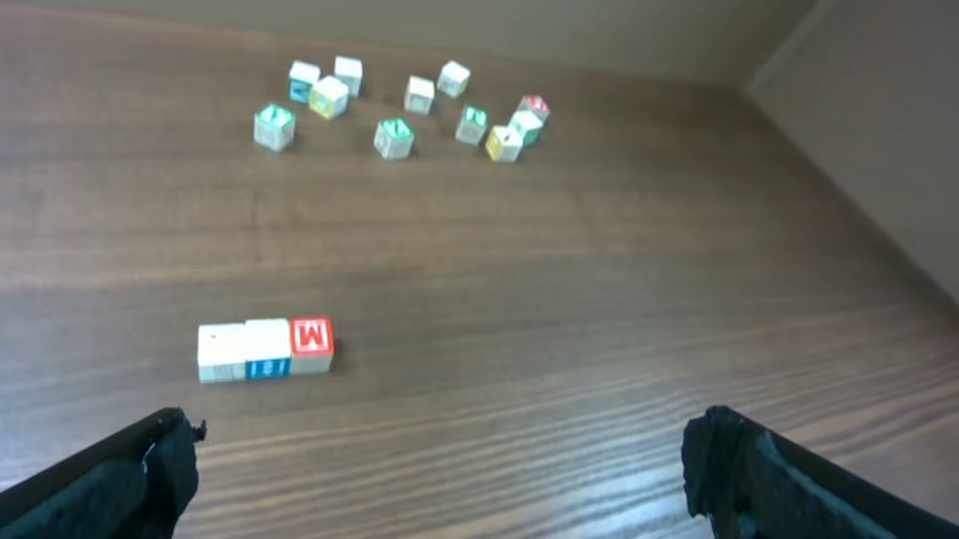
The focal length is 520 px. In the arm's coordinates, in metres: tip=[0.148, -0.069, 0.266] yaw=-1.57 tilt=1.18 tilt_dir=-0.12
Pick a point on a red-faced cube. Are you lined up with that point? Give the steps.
Red-faced cube: at (311, 336)
Spot straight below the gripper: below the image
Offset right in the image: about -0.024 m
Offset up in the image: about 0.164 m
Image right, in the arm's axes = (cos(yaw), sin(yaw)) = (cos(-1.57), sin(-1.57)) = (0.001, -1.000)
Image up, in the arm's axes = (-sin(yaw), cos(yaw)) = (1.000, 0.001)
Move = offset right * image right + offset up * image up = -0.024 * (0.001, -1.000) + 0.164 * (1.000, 0.001) = (0.164, 0.024) m
Goal = tip + move = (0.148, -0.069) + (0.164, 0.024) = (0.312, -0.045) m
Distance to move = sqrt(0.164^2 + 0.024^2) = 0.166 m
Lined up (within 0.02 m)? 0.166 >= 0.02, so no
